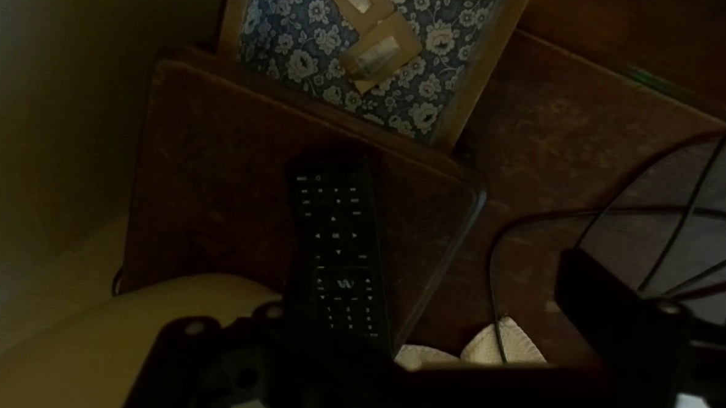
When the drawer near (439, 67) and point (440, 338) are compared by distance to the camera, the closer is the drawer near (439, 67).
When point (350, 328) and point (526, 282) are compared by distance to the camera, the closer is point (350, 328).
When point (662, 76) and the remote near (338, 250) are compared by distance to the camera, the closer is the remote near (338, 250).
When point (4, 165) and point (324, 36) are compared by distance to the camera, the closer is point (324, 36).
